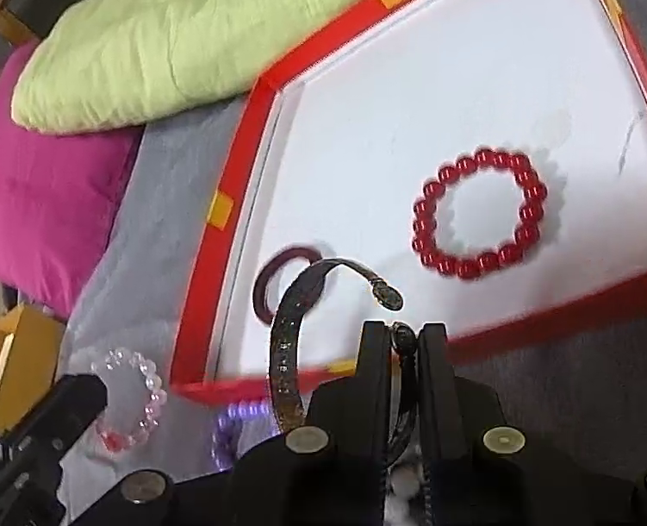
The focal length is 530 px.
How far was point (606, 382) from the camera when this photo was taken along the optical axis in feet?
0.488

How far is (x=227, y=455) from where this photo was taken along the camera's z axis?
264 mm

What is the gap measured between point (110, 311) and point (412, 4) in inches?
14.74

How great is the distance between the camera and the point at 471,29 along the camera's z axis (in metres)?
0.279

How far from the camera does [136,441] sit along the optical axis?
33.7 cm

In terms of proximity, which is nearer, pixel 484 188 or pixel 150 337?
pixel 484 188

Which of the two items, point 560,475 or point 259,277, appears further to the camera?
point 259,277

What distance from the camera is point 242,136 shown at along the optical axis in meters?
0.387

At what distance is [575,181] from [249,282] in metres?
0.199

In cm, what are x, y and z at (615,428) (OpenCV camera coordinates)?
(8.7, 5.4, 14.0)

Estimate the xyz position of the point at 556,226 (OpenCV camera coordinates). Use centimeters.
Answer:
(8.8, -1.3, 18.6)

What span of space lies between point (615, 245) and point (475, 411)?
4.29 inches

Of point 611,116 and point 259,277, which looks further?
point 259,277

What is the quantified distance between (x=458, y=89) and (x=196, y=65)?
0.259 m

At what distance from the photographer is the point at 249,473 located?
7.5cm

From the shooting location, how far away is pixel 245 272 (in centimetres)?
32.8

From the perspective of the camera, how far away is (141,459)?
323 millimetres

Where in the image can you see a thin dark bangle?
[285, 349]
